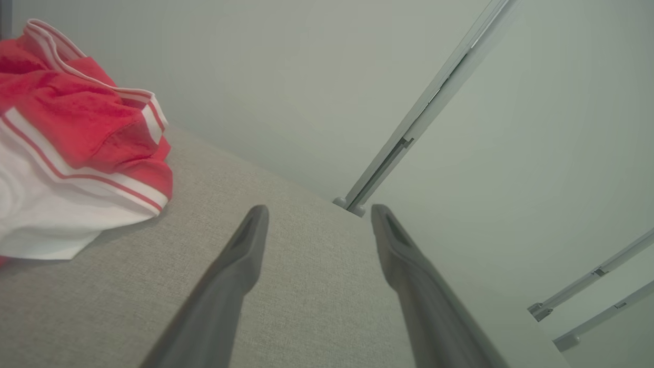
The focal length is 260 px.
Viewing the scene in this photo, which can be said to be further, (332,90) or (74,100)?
(332,90)

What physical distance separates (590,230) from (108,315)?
1.314 m

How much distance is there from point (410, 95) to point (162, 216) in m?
0.625

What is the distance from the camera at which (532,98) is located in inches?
26.71

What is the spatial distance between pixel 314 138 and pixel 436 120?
0.340m

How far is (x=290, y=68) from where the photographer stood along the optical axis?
62.6 centimetres

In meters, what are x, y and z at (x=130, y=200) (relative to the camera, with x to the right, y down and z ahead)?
(-0.163, 0.013, 0.207)

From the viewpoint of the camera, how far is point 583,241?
35.71 inches

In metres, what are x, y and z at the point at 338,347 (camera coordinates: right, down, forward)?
(0.011, 0.156, 0.236)

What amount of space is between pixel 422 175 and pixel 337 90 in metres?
0.361

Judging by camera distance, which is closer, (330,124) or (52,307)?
(52,307)

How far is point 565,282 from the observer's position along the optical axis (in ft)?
3.312

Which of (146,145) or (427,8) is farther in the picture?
(427,8)

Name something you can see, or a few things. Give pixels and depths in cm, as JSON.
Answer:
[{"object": "garment", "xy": [67, 114], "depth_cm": 17.3}]

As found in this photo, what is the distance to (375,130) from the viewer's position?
71.2 cm

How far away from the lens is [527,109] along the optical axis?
0.693 meters

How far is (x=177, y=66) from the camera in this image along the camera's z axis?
60.9cm

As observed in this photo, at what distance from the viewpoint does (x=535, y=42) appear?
2.021 ft
